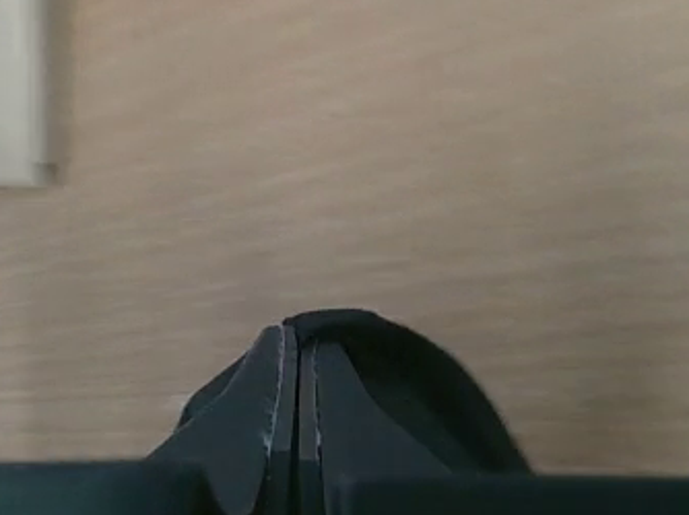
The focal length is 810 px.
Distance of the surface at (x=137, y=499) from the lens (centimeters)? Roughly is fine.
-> 3 cm
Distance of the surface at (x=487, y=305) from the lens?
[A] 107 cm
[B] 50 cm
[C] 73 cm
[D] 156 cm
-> [B] 50 cm
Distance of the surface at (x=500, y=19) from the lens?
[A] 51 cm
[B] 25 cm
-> [A] 51 cm
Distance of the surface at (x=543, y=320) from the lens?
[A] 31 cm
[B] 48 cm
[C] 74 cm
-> [B] 48 cm
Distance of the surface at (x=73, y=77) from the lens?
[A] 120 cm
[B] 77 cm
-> [B] 77 cm
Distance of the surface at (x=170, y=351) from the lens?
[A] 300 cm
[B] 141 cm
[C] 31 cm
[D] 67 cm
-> [D] 67 cm
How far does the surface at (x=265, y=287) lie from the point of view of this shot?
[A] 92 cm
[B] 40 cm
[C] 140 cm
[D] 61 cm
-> [D] 61 cm
